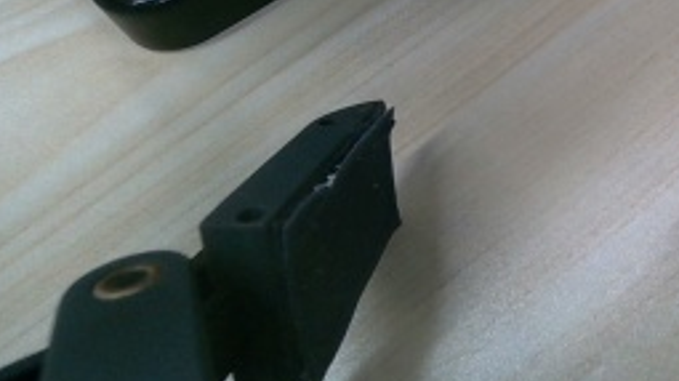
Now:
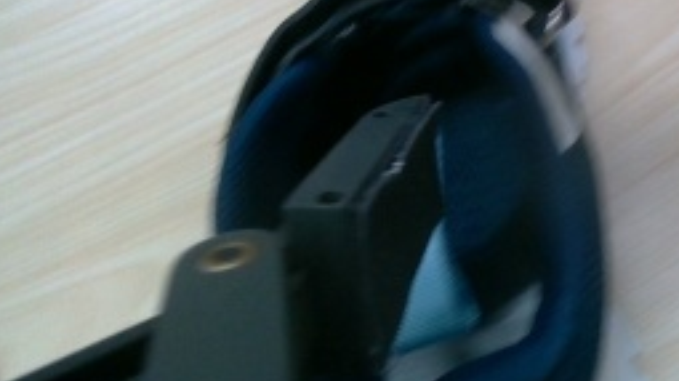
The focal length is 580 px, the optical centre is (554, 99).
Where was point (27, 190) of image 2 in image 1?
out of view
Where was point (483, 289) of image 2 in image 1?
out of view
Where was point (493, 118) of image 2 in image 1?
out of view
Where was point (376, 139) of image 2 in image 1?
on the gripper
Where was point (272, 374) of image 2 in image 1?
on the gripper
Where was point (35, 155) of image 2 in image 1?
out of view
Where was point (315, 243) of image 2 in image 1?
on the gripper
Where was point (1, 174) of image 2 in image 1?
out of view
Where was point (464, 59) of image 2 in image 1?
out of view
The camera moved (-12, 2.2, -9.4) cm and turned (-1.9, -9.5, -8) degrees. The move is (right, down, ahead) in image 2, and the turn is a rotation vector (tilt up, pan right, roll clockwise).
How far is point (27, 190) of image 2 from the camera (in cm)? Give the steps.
Match in image 1: out of view, so can't triangulate
Estimated depth ~ 20.6 cm
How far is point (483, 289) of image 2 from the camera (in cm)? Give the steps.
Match in image 1: out of view, so can't triangulate
Estimated depth ~ 17.1 cm
